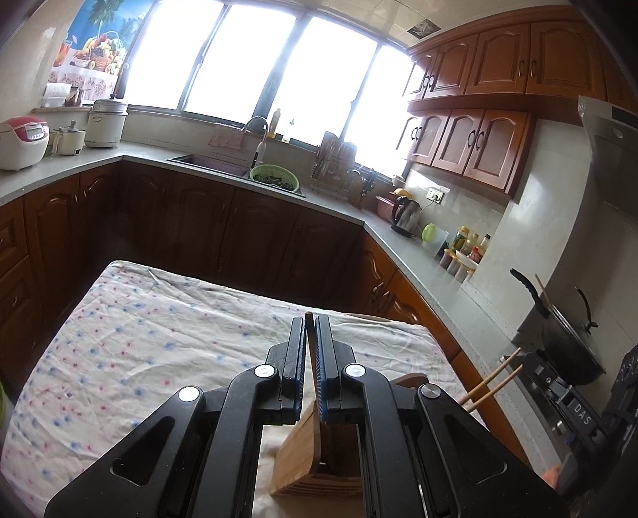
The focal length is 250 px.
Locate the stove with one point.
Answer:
[540,397]

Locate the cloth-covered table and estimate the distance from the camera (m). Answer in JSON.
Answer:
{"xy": [159, 339], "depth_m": 0.306}

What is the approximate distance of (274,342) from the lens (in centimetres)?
39.9

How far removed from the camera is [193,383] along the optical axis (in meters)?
0.272

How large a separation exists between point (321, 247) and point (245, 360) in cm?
107.2

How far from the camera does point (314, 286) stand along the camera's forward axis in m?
1.488

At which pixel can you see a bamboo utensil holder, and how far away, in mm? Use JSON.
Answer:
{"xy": [302, 458], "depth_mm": 148}

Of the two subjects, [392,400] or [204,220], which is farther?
[204,220]

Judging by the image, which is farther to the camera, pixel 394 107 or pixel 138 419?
pixel 394 107

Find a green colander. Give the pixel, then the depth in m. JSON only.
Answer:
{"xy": [274, 177], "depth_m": 1.471}

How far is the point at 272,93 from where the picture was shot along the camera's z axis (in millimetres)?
1563

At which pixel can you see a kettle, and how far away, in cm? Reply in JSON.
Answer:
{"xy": [406, 217], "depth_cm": 141.3}

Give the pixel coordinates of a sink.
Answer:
(211,165)

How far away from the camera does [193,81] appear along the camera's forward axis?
1407 millimetres

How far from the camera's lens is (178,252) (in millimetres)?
1290

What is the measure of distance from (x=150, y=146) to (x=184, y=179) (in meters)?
0.724

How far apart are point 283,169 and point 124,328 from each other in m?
1.381

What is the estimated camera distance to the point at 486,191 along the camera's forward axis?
945 mm

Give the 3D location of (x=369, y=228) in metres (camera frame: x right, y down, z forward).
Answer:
(0.325, -0.175, 1.253)

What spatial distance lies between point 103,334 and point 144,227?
1161 mm

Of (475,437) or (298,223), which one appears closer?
(475,437)

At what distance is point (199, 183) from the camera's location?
44.34 inches

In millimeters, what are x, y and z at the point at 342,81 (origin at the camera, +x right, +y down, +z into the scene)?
(287, -1453, 1585)
